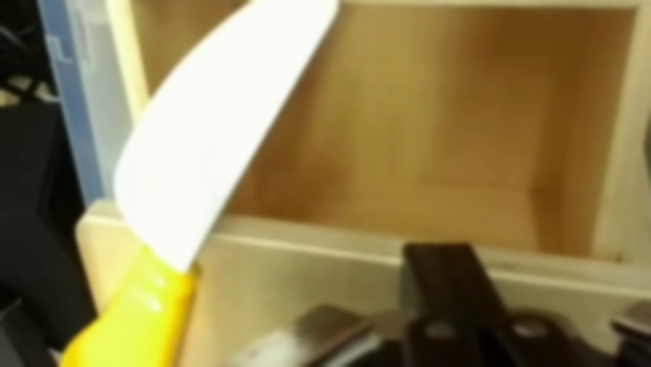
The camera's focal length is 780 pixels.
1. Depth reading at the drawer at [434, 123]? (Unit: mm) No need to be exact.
265
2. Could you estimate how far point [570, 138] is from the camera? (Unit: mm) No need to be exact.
245
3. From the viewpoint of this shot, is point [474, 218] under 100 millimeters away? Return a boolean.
False
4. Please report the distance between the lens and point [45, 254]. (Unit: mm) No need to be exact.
467
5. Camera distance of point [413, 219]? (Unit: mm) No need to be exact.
264
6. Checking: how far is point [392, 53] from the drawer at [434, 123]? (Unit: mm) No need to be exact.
28
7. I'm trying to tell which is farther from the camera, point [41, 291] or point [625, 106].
point [41, 291]
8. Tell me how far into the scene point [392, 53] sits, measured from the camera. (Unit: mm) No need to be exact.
255
